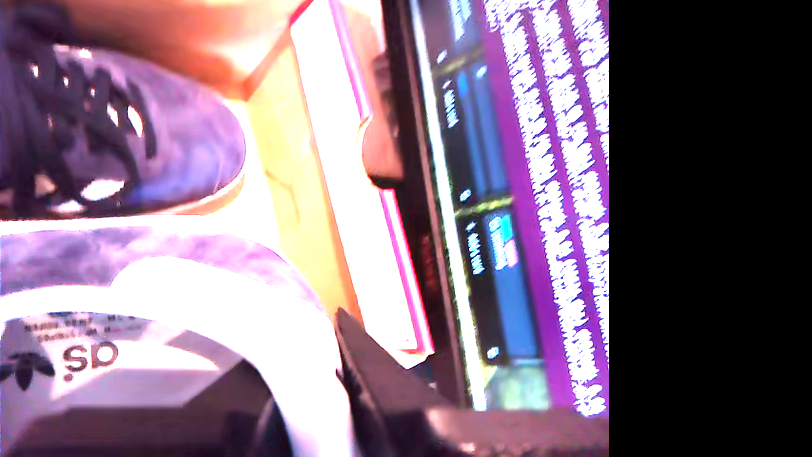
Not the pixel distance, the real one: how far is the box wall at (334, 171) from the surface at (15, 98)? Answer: Straight line: 15.3 cm.
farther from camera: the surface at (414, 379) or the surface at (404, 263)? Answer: The surface at (404, 263).
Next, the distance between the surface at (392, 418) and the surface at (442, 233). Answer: My estimate is 17.2 cm.
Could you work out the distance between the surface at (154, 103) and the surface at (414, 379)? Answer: Looks like 19.1 cm.
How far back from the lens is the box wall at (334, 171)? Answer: Around 25.1 cm.
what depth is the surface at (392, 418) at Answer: The surface at (392, 418) sits about 7.1 cm away.
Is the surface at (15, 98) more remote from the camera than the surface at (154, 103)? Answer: No.
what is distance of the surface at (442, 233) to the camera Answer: About 23.1 cm.
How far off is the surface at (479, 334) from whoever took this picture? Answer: It's 21.7 cm away.
